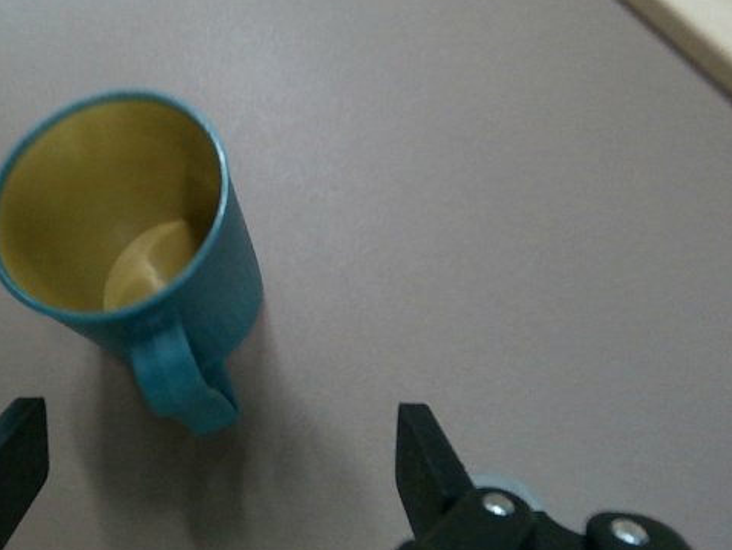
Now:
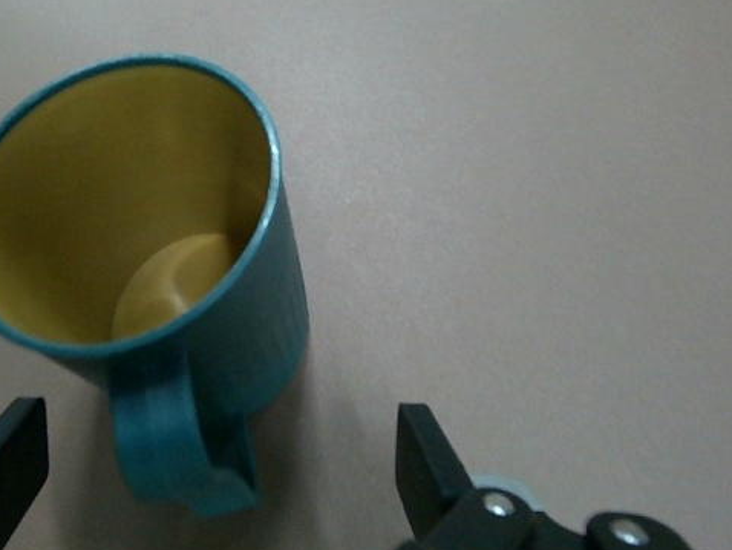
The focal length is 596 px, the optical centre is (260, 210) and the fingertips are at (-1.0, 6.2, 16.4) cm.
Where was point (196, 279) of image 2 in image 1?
[167, 259]
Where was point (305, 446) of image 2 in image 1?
[271, 375]
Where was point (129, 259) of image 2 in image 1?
[113, 247]
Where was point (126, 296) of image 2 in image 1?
[112, 276]
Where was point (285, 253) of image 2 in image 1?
[239, 233]
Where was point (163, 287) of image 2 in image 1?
[141, 267]
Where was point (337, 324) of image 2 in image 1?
[284, 280]
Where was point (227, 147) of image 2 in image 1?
[183, 154]
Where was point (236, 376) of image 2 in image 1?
[214, 325]
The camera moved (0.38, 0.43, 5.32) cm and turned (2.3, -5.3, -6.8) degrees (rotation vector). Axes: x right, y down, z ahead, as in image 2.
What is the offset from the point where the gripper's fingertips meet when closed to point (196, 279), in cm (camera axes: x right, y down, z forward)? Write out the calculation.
Same point in image 1: (167, 259)
Lens distortion: small
Without the rotation = (167, 259) rotated by (-2.3, 5.3, 6.8) degrees = (216, 274)
Parallax in x = 216 - 196 = 20 px
Pixels from centre = 216 - 260 = -44 px
Depth = (focal length · move right - pixels from centre · move ahead) / parallax = (596 · 0.38 - (-44) · 5.32) / 20 = (226.48 - (-234.08)) / 20 = 460.56 / 20 = 23.0 cm
Right of the camera = (x - centre x) · depth / focal length = (196 - 260) · 23.0 / 596 = -2.5 cm
Down from the camera = (y - centre y) · depth / focal length = (279 - 210) · 23.0 / 596 = 2.7 cm
Offset = (right, down, depth) - fingertips = (-2.5, 2.7, 23.0) - (-1.0, 6.2, 16.4) = (-1.5, -3.5, 6.6) cm
Between the fingers? no
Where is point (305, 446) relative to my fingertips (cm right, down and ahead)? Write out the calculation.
Same point in image 1: (271, 375)
Lens distortion: small
Without the rotation = (271, 375) rotated by (-2.3, 5.3, 6.8) degrees = (305, 405)
Parallax in y = 405 - 446 = -41 px
Pixels from centre = 405 - 210 = 195 px
Depth = (focal length · move down - pixels from centre · move ahead) / parallax = (596 · 0.43 - 195 · 5.32) / (-41) = (256.28 - 1037.4) / (-41) = -781.12 / (-41) = 19.1 cm
Right of the camera = (x - centre x) · depth / focal length = (305 - 260) · 19.1 / 596 = 1.4 cm
Down from the camera = (y - centre y) · depth / focal length = (446 - 210) · 19.1 / 596 = 7.6 cm
Offset = (right, down, depth) - fingertips = (1.4, 7.6, 19.1) - (-1.0, 6.2, 16.4) = (2.4, 1.4, 2.7) cm
Between the fingers? no
